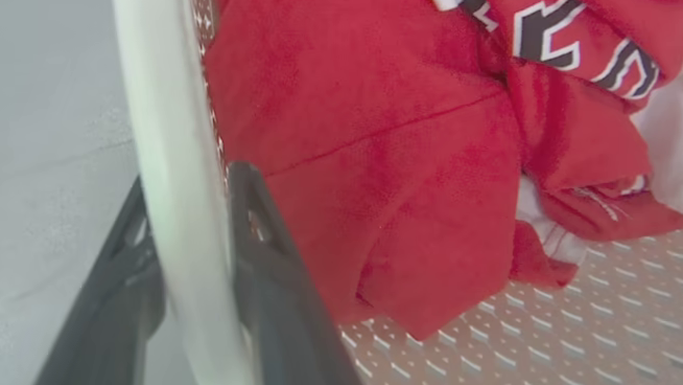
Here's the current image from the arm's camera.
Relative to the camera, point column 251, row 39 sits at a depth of 20.1 cm.
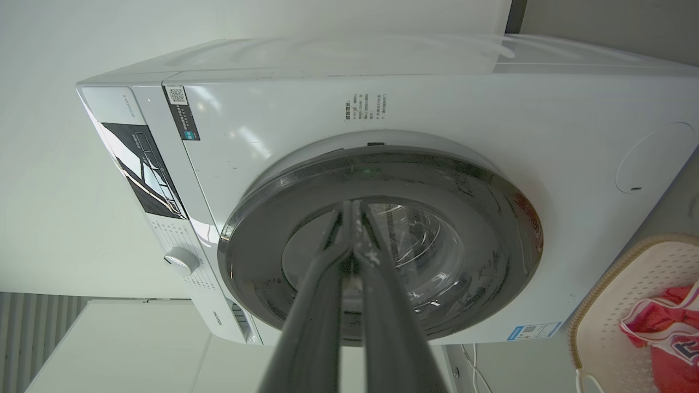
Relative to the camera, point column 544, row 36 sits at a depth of 75.3 cm.
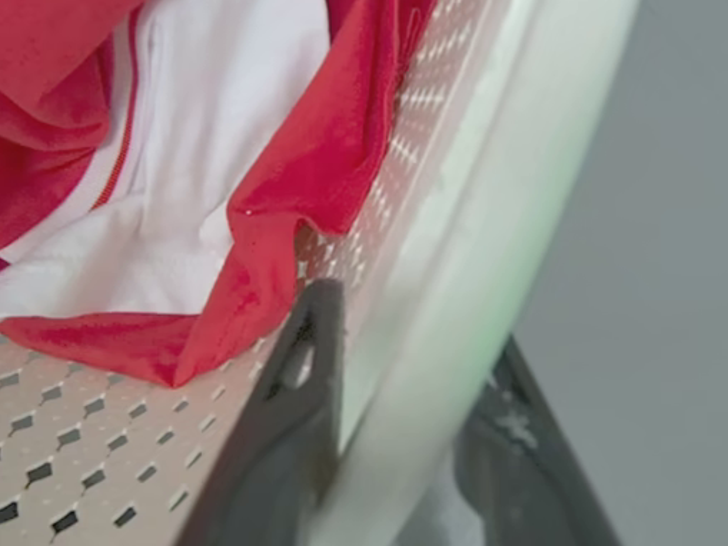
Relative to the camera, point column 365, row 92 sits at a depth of 20.9 cm.
